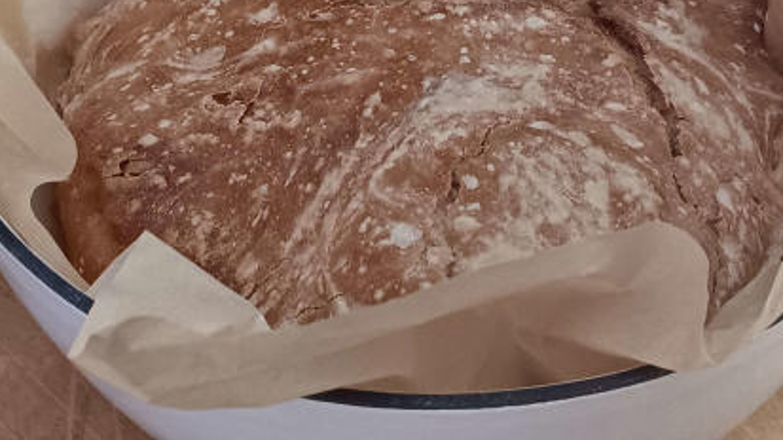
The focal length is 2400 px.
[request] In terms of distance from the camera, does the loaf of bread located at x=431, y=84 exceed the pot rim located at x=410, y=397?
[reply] Yes
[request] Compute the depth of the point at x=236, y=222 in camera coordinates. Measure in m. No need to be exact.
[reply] ~0.63 m
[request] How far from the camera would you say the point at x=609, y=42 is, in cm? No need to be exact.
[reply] ~67 cm
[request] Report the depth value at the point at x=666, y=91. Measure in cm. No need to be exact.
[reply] ~66 cm
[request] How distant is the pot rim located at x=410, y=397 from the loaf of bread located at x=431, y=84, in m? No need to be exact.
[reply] ~0.12 m
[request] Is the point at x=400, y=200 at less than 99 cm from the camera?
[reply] Yes
